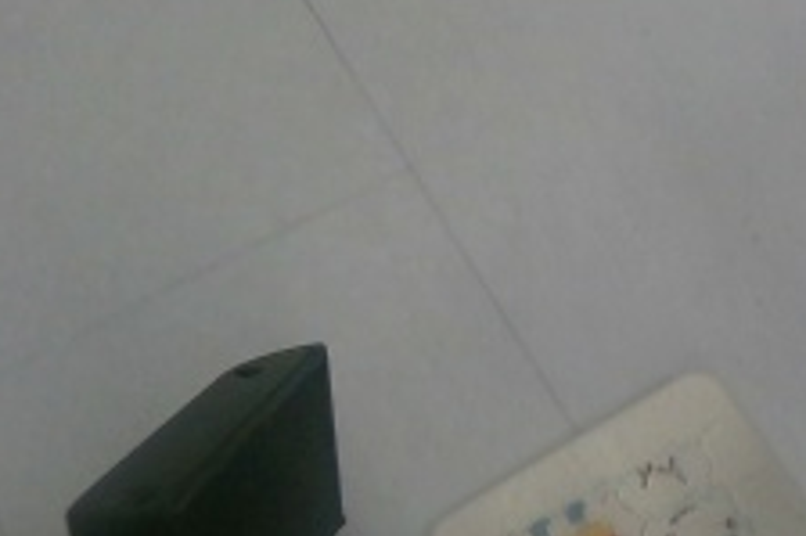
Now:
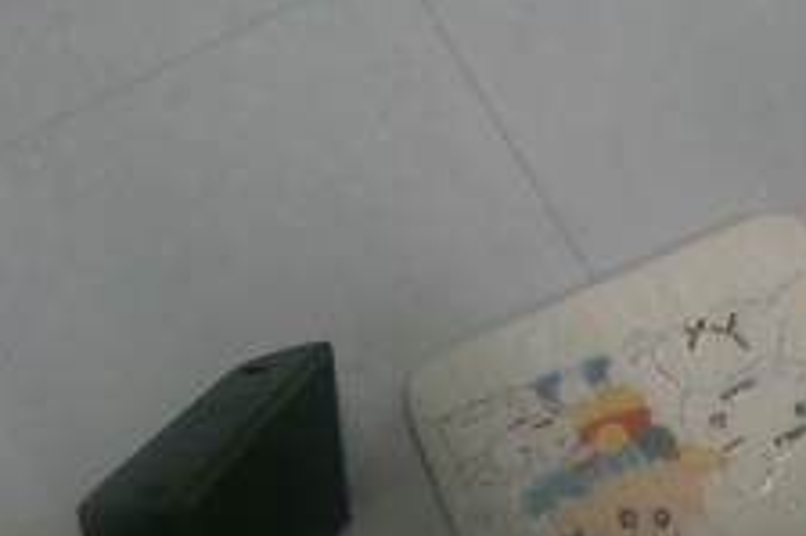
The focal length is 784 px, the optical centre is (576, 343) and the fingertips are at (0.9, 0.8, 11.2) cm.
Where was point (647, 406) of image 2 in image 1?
[617, 535]
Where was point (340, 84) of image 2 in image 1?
[369, 273]
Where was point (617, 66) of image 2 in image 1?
[585, 258]
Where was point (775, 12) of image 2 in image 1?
[705, 213]
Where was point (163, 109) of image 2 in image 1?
[227, 292]
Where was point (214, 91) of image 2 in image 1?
[267, 278]
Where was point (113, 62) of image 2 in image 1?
[184, 255]
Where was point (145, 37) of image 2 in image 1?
[210, 234]
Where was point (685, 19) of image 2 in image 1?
[637, 220]
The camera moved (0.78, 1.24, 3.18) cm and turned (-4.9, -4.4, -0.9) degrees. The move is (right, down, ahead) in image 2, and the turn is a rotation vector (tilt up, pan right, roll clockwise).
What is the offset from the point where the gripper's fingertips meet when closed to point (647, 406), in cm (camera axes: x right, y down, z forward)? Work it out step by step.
In image 1: (617, 535)
Lens distortion: small
Without the rotation = (617, 535) rotated by (4.9, 4.4, 0.9) degrees = (674, 467)
Parallax in y = 467 - 406 = 61 px
Pixels from centre = 467 - 343 = 124 px
Depth = (focal length × move down - pixels from centre × move ahead) / parallax = (784 × 1.24 - 124 × 3.18) / 61 = (972.16 - 394.32) / 61 = 577.84 / 61 = 9.5 cm
Right of the camera = (x - centre x) × depth / focal length = (647 - 576) × 9.5 / 784 = 0.9 cm
Down from the camera = (y - centre y) × depth / focal length = (406 - 343) × 9.5 / 784 = 0.8 cm
From the fingertips = (right, down, depth) - fingertips = (0.9, 0.8, 9.5) - (0.9, 0.8, 11.2) = (0.0, 0.0, -1.7) cm
If I closed now, would that point be between the fingertips? yes
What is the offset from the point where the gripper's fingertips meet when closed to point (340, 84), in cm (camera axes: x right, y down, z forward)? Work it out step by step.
In image 1: (369, 273)
Lens distortion: small
Without the rotation = (369, 273) rotated by (4.9, 4.4, 0.9) degrees = (432, 204)
Parallax in y = 204 - 84 = 120 px
Pixels from centre = 204 - 343 = -139 px
Depth = (focal length × move down - pixels from centre × move ahead) / parallax = (784 × 1.24 - (-139) × 3.18) / 120 = (972.16 - (-442.02)) / 120 = 1414.18 / 120 = 11.8 cm
Right of the camera = (x - centre x) × depth / focal length = (340 - 576) × 11.8 / 784 = -3.6 cm
Down from the camera = (y - centre y) × depth / focal length = (84 - 343) × 11.8 / 784 = -3.9 cm
From the fingertips = (right, down, depth) - fingertips = (-3.6, -3.9, 11.8) - (0.9, 0.8, 11.2) = (-4.5, -4.7, 0.6) cm
If I closed now, would that point be between the fingertips? no
